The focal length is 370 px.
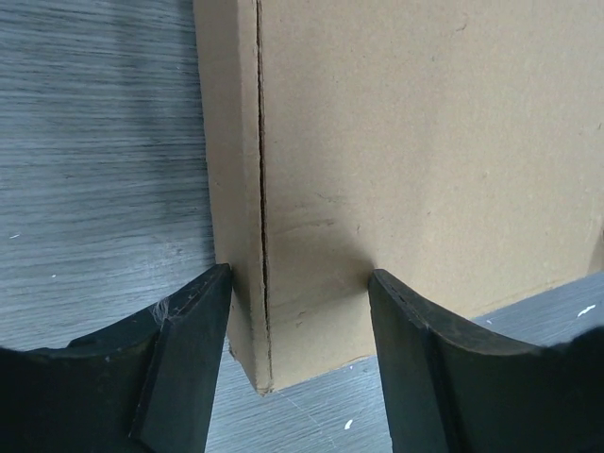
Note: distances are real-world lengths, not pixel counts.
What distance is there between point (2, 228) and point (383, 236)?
15.0cm

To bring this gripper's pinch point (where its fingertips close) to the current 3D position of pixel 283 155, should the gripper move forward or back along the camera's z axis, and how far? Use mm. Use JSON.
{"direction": "back", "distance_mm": 30}

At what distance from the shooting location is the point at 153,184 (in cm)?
16.2

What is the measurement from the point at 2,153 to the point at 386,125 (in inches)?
5.57

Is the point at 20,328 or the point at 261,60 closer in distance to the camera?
the point at 261,60

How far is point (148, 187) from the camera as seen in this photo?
16.2 centimetres

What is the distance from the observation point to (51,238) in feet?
0.497

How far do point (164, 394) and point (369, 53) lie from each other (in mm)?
116

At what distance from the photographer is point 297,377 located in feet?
0.499

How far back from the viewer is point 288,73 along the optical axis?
0.112m

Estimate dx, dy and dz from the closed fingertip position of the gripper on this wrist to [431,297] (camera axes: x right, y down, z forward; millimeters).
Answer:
(63, 16, 25)

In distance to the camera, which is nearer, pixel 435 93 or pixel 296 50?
pixel 296 50

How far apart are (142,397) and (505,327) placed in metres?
0.351

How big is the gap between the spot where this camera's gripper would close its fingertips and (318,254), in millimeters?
16

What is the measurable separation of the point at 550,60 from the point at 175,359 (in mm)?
194

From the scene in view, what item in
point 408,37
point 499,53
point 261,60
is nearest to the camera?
point 261,60

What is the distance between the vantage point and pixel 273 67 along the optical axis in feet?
0.357

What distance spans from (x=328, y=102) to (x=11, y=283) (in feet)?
0.481

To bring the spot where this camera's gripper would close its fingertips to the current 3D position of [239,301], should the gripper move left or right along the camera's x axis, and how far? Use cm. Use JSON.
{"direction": "left", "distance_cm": 2.3}

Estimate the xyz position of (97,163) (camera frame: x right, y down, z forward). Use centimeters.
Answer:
(-8.4, -2.6, 15.0)

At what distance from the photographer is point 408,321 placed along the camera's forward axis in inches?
3.69

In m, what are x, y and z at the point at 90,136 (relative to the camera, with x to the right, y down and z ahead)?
(-0.084, -0.036, 0.145)

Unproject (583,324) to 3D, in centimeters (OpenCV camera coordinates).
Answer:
(31.7, 10.8, 41.2)

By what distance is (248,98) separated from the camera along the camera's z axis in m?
0.109

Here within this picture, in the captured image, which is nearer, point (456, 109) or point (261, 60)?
point (261, 60)

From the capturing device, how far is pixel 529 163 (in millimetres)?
179

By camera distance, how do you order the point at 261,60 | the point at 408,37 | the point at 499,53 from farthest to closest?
the point at 499,53, the point at 408,37, the point at 261,60
